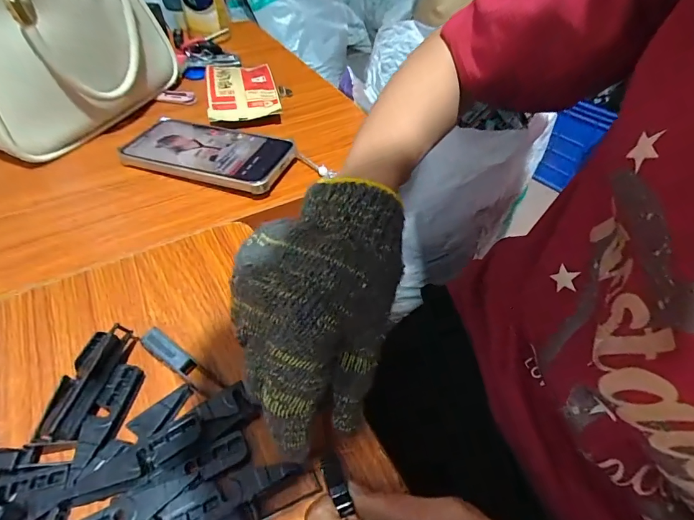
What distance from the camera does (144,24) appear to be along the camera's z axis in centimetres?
43.1

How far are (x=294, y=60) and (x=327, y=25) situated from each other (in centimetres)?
121.9

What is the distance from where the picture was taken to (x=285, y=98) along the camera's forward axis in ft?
1.626

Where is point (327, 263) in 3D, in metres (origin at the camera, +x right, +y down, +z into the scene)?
(-0.009, 0.002, 0.177)

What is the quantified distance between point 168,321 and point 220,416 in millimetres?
90

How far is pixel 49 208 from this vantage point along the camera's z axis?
1.138 feet

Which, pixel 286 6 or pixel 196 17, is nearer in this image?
pixel 196 17

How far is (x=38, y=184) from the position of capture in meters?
0.365

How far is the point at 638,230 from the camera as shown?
175 millimetres

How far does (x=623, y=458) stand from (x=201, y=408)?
0.794ft

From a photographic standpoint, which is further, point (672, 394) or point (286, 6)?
point (286, 6)

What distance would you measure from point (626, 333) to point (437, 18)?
147.8 centimetres

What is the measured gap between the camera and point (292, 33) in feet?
5.181

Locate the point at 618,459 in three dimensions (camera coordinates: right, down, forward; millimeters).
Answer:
(156, 115, 222)

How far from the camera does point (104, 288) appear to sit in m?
0.287

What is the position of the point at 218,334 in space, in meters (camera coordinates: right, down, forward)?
(-0.089, 0.052, 0.269)

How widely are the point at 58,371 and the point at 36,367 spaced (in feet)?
0.048

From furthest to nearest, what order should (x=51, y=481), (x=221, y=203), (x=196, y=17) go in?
(x=196, y=17)
(x=221, y=203)
(x=51, y=481)

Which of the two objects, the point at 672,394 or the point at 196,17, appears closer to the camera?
the point at 672,394

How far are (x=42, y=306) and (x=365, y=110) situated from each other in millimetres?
390

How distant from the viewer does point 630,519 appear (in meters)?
0.227

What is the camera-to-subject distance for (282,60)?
61.5 cm

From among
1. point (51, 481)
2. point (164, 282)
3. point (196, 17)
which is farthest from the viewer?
point (196, 17)
